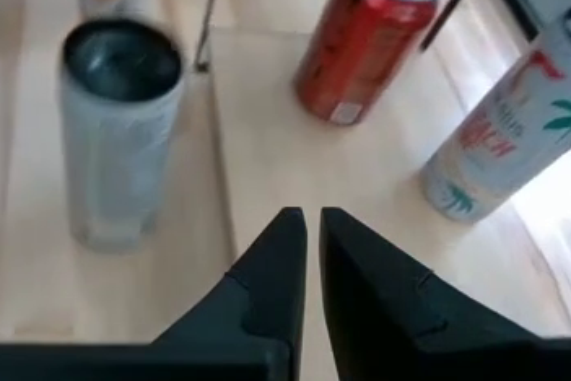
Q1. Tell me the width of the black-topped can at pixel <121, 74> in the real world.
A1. 1.9 inches

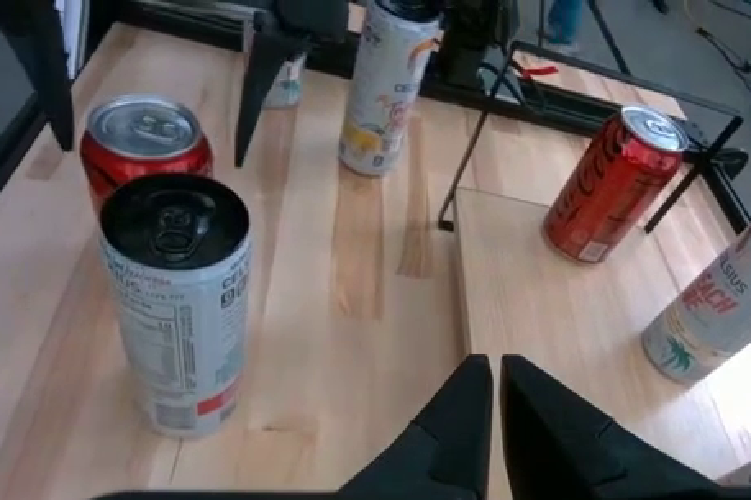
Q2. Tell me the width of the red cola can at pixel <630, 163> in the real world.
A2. 2.4 inches

